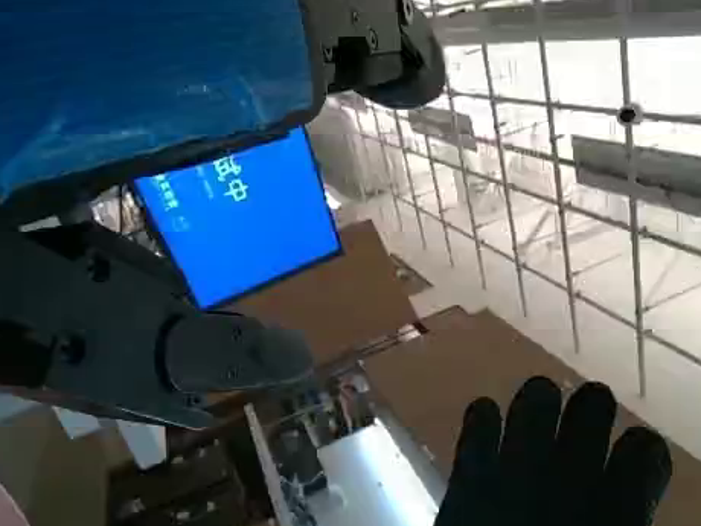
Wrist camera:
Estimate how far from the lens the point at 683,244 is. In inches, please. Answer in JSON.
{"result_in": 123.3}
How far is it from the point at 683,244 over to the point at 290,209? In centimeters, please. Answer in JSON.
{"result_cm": 266.3}
